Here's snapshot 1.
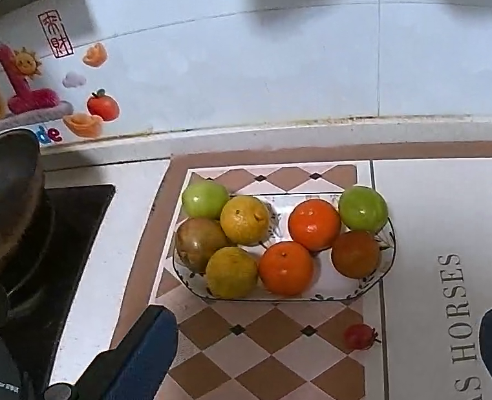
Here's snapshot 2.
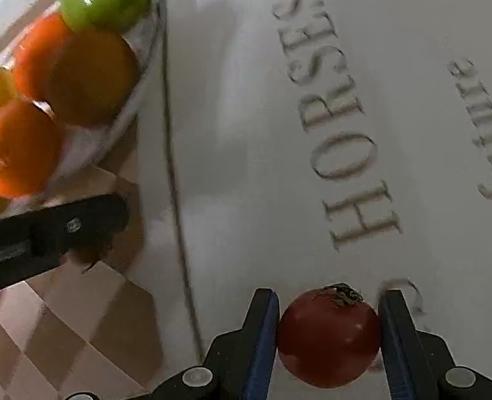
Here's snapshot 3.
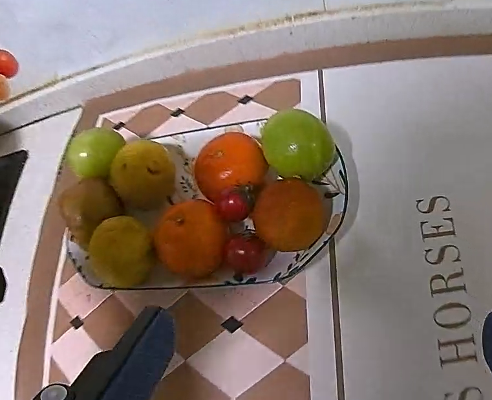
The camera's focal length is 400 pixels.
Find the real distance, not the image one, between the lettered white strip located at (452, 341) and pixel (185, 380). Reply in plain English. The distance separating the lettered white strip located at (452, 341) and pixel (185, 380) is roughly 0.214m.
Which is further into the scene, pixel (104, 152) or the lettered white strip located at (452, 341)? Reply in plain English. Given pixel (104, 152) and the lettered white strip located at (452, 341), the farther one from the lens is pixel (104, 152).
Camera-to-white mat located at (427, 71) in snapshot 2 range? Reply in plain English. The distance between the lens and the white mat located at (427, 71) in snapshot 2 is 0.160m.
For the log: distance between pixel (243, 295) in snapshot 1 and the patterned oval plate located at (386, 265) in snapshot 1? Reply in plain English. From pixel (243, 295) in snapshot 1 to the patterned oval plate located at (386, 265) in snapshot 1 it is 0.166m.
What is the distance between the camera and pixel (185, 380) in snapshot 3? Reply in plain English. From the look of it, pixel (185, 380) in snapshot 3 is 0.305m from the camera.
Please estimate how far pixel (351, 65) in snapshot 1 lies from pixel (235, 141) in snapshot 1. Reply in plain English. distance from pixel (351, 65) in snapshot 1 to pixel (235, 141) in snapshot 1 is roughly 0.227m
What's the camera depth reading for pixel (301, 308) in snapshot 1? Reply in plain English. Measured from the camera, pixel (301, 308) in snapshot 1 is 0.458m away.
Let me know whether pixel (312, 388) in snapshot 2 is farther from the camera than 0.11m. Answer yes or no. yes
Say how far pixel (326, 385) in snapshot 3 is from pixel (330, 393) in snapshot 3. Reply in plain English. Going straight from pixel (326, 385) in snapshot 3 to pixel (330, 393) in snapshot 3 covers 0.008m.
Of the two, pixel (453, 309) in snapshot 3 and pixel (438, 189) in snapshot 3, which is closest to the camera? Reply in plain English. The nearer to the camera, of pixel (453, 309) in snapshot 3 and pixel (438, 189) in snapshot 3, is pixel (453, 309) in snapshot 3.
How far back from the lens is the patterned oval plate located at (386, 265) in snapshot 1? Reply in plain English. Relative to the camera, the patterned oval plate located at (386, 265) in snapshot 1 sits at a depth of 0.436m.
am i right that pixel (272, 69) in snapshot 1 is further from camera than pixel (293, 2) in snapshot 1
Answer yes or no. yes
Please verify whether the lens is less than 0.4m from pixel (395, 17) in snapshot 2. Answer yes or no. yes
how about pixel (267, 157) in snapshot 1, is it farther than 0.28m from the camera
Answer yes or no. yes
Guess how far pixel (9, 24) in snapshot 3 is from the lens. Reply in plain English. From where the picture was taken, pixel (9, 24) in snapshot 3 is about 0.424m away.
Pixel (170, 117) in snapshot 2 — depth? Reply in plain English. From where the picture was taken, pixel (170, 117) in snapshot 2 is about 0.223m away.
